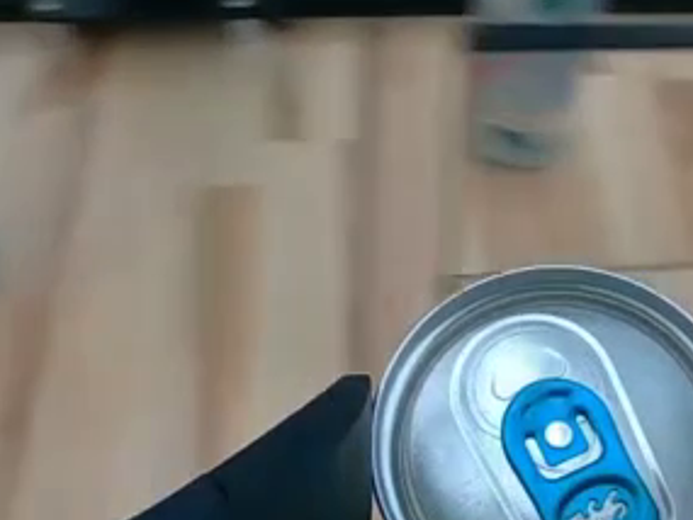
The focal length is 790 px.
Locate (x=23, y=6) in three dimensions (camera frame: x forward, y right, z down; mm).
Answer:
(512, -187, -151)

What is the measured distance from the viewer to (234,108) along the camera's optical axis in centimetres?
47.0

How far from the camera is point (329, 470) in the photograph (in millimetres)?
80

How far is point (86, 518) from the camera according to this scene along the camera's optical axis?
347 mm

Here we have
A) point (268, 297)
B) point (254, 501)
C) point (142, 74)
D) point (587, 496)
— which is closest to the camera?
point (254, 501)

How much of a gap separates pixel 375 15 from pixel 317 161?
123 millimetres

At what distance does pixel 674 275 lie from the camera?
1.094 feet

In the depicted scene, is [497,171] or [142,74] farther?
[142,74]

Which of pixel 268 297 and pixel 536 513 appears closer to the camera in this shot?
pixel 536 513

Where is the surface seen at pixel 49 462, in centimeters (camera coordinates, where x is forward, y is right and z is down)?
(36.2, -12.2, 8.6)

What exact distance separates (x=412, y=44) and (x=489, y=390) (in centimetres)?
41.3

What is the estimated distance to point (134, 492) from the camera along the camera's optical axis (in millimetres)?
351

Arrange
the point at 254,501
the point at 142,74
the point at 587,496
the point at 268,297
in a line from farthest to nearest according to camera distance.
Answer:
1. the point at 142,74
2. the point at 268,297
3. the point at 587,496
4. the point at 254,501

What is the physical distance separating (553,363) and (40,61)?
460 millimetres

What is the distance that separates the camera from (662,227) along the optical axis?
40.1cm

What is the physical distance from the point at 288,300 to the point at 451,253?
8.4 cm

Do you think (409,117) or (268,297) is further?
(409,117)

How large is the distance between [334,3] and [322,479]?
1.510ft

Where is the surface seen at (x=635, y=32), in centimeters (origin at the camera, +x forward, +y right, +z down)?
(22.5, 8.6, -6.8)

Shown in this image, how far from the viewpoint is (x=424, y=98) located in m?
0.47

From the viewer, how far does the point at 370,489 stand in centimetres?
9.6

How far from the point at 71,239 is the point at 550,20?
0.848 feet

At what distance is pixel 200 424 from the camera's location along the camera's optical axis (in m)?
0.36
